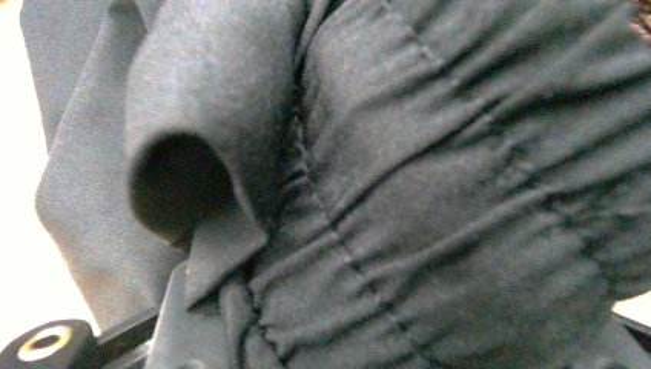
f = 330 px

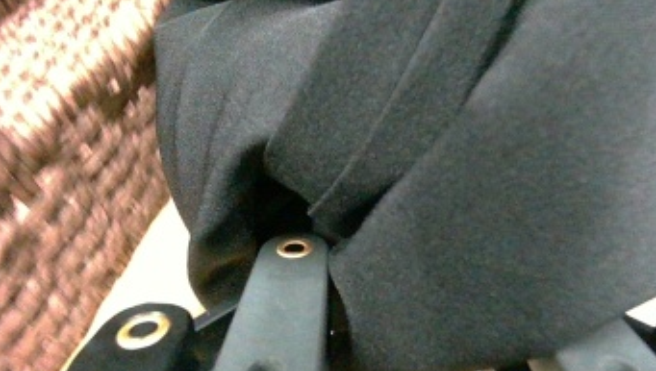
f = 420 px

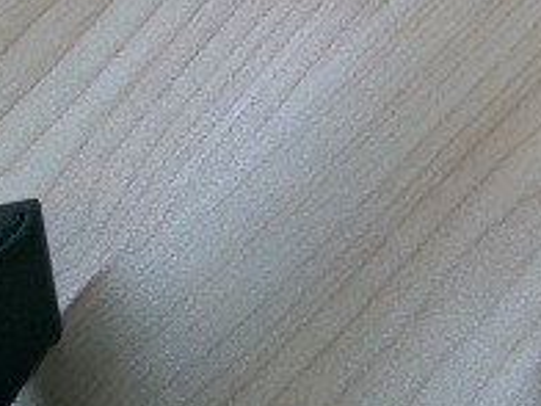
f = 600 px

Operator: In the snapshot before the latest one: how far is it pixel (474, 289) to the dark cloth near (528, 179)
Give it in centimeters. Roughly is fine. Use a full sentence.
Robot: The actual distance between pixel (474, 289) and the dark cloth near (528, 179) is close to 2 cm.
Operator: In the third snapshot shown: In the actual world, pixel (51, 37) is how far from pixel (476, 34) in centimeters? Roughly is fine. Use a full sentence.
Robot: A straight line from pixel (51, 37) to pixel (476, 34) would be 9 cm long.
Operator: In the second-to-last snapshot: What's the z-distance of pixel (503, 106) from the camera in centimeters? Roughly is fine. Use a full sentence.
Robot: Relative to the camera, pixel (503, 106) sits at a depth of 5 cm.
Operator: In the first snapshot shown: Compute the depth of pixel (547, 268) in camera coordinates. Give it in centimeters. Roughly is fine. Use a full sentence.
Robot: From where the picture was taken, pixel (547, 268) is about 5 cm away.
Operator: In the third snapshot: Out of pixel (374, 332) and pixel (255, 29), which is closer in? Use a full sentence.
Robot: Checking pixel (374, 332) against pixel (255, 29), the one with less depth is pixel (374, 332).
